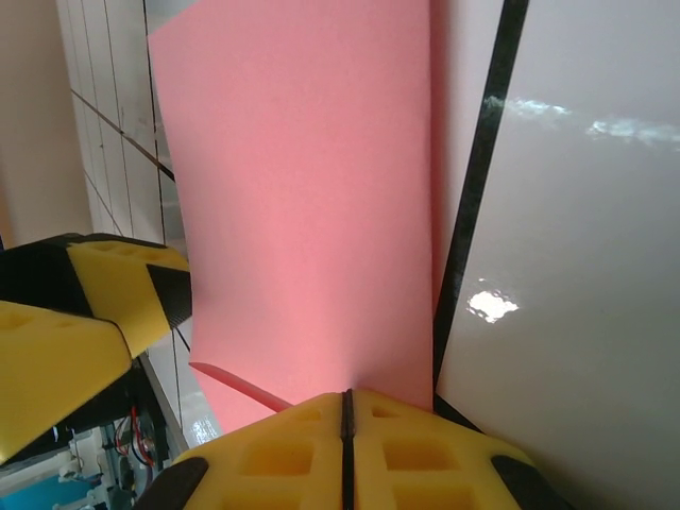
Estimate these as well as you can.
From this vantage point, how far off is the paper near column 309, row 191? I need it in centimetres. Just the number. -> 10.1
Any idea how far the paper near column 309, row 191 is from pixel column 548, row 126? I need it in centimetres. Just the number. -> 5.7
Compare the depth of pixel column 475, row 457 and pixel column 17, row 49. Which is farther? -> pixel column 17, row 49
